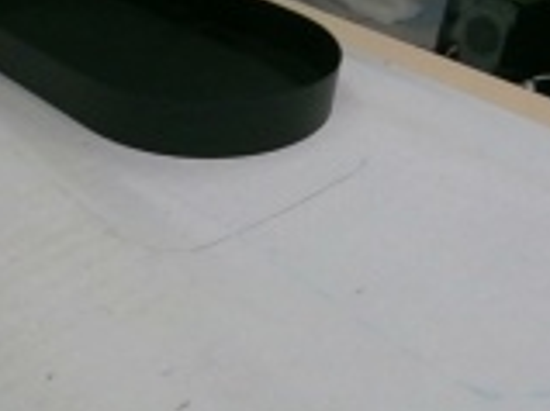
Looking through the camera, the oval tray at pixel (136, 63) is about 444mm away.
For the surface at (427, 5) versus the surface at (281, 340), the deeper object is the surface at (427, 5).
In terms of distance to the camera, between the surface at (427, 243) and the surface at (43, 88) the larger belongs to the surface at (43, 88).
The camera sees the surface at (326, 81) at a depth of 381mm.
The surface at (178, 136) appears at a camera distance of 355mm.
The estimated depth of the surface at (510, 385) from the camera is 263mm.
